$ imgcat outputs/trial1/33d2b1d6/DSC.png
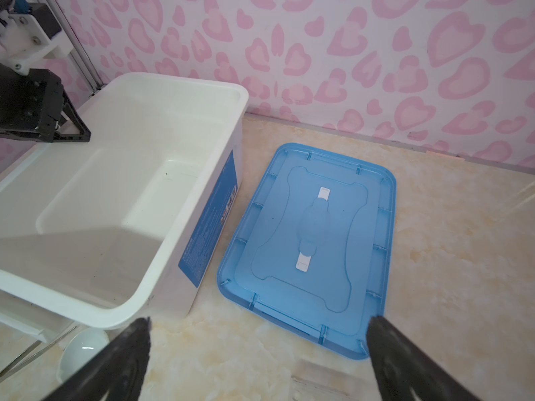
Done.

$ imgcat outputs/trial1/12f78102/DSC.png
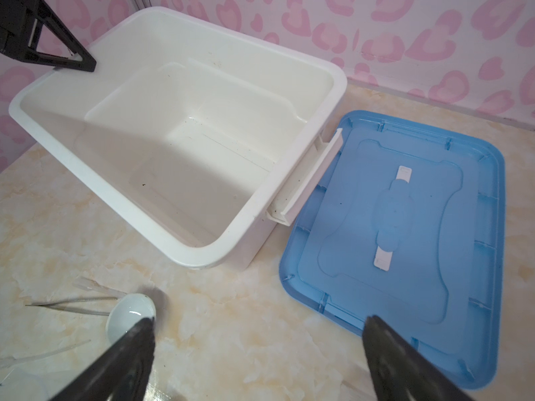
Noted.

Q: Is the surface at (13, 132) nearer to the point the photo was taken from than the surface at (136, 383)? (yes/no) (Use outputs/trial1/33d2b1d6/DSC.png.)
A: No.
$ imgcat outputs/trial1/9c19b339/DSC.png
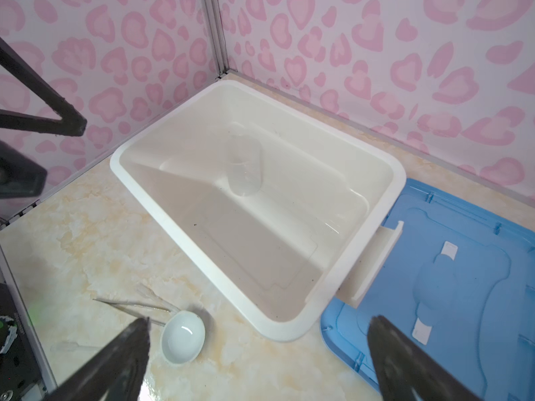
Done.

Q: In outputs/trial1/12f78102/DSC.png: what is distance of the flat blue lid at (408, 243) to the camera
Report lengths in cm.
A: About 31.5 centimetres.
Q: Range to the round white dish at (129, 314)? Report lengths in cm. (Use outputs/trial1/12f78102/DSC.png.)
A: About 29.7 centimetres.
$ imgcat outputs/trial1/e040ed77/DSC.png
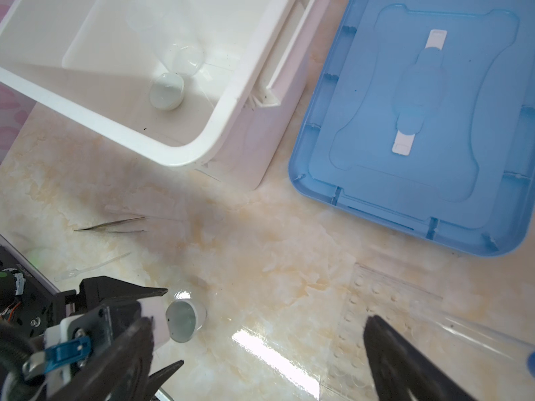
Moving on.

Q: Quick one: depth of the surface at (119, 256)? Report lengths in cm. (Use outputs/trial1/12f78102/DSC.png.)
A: About 34.2 centimetres.
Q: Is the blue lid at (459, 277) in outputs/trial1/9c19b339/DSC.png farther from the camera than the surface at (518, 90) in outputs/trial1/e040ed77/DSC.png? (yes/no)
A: Yes.
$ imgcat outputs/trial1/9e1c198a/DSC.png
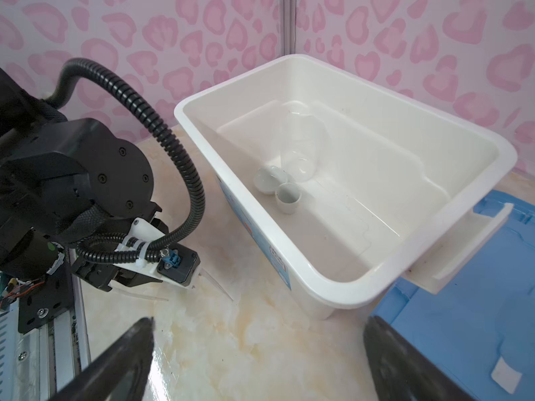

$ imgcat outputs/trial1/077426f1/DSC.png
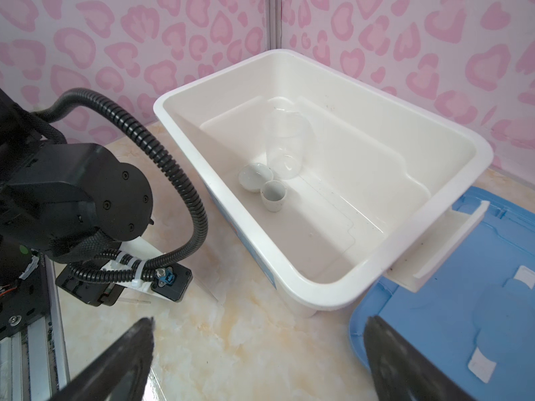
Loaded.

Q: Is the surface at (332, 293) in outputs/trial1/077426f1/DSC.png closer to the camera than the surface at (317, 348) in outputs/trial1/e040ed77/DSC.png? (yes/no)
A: Yes.
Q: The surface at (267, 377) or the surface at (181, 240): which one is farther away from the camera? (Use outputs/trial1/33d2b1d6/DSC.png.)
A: The surface at (267, 377).
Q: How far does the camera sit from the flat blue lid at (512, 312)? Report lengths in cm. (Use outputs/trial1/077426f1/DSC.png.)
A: About 28.5 centimetres.
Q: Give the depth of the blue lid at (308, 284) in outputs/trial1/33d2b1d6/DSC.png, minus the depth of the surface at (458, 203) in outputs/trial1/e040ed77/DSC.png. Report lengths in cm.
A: 9.7 centimetres.
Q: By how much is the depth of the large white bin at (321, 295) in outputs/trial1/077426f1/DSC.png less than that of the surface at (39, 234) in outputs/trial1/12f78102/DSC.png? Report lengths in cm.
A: 22.6 centimetres.
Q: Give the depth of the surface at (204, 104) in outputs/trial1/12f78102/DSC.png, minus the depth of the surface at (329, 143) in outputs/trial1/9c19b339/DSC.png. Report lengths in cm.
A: 8.7 centimetres.
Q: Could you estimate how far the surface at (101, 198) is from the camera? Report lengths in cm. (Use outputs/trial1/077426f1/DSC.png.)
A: About 14.4 centimetres.
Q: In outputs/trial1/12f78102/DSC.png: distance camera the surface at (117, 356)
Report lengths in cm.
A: About 6.9 centimetres.
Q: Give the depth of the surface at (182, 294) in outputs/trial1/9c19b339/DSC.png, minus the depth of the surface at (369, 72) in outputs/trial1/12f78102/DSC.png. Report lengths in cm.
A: -11.3 centimetres.
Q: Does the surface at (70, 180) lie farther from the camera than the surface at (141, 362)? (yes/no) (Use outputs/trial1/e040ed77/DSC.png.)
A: Yes.
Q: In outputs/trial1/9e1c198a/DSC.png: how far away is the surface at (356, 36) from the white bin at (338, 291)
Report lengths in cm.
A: About 63.7 centimetres.
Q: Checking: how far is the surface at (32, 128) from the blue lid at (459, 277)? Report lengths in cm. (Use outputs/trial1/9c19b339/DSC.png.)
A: About 53.8 centimetres.
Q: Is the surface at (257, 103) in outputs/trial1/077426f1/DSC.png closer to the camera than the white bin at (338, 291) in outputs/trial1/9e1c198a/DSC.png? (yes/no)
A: No.
